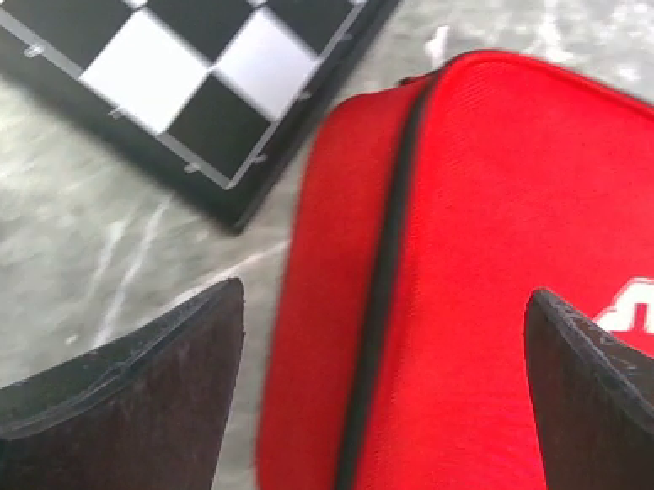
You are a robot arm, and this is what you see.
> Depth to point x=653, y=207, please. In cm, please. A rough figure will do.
around 29cm
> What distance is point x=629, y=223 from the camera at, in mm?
around 278mm
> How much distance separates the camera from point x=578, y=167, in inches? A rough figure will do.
around 10in
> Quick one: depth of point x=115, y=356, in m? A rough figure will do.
around 0.10m
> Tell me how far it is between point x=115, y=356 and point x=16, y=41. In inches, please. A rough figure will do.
around 7in
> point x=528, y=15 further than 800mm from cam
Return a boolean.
false
